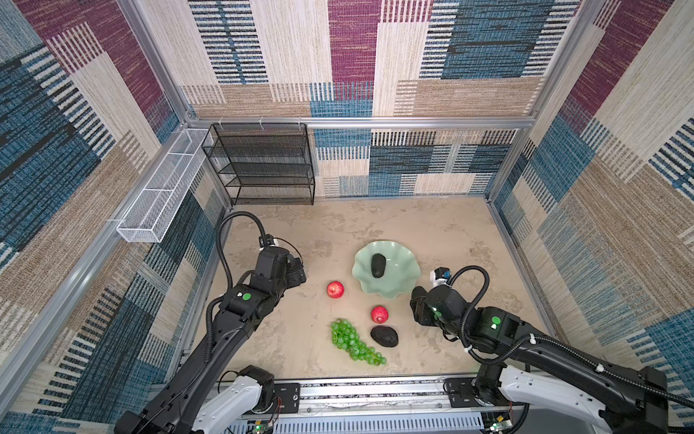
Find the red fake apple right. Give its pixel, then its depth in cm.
(380, 314), 84.4 cm
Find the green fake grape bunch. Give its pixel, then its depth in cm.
(345, 336), 81.1 cm
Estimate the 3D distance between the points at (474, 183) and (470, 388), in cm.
82.6
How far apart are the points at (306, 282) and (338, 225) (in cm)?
28.1
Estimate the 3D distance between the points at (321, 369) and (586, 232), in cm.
84.9
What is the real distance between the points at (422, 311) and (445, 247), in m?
0.458
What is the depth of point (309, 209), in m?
1.194
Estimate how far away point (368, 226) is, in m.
1.140
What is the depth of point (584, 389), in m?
0.464
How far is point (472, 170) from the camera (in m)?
1.174
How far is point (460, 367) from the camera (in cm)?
80.1
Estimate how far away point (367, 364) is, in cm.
79.7
